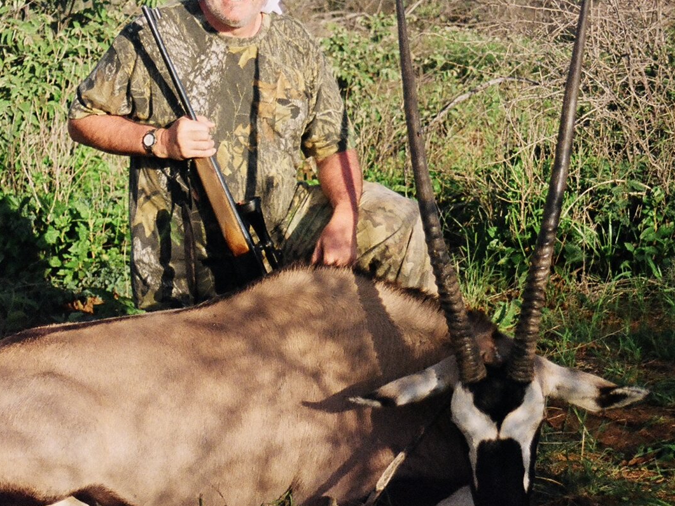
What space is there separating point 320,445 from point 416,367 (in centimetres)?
45

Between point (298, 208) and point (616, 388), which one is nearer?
point (616, 388)

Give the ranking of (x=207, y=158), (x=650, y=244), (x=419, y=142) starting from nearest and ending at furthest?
(x=419, y=142) < (x=207, y=158) < (x=650, y=244)

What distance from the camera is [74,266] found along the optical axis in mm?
6029

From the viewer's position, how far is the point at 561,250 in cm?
597

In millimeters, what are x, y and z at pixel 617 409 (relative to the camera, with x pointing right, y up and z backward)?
(1241, -696, -4682)

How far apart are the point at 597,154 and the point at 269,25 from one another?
247cm

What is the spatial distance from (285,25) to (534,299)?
2121 mm

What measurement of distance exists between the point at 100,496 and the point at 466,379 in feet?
4.35

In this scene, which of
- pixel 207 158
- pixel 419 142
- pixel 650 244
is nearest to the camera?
pixel 419 142

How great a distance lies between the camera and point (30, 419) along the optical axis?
3.40 meters

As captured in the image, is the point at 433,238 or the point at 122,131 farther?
the point at 122,131

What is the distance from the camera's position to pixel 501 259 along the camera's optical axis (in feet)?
19.7

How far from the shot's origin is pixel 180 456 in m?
3.57

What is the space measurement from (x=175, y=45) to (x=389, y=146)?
11.3 feet

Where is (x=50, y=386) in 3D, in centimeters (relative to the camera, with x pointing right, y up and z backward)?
(-98, -46, -346)

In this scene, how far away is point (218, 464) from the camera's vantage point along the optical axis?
361 cm

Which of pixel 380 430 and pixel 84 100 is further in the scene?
pixel 84 100

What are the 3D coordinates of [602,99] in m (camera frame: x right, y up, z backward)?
(1.58, 0.92, -6.23)

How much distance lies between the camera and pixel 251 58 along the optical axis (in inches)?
184

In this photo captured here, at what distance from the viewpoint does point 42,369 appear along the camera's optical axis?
3525mm

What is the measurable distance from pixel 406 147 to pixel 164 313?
406 centimetres

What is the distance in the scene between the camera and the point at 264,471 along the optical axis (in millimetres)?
3652
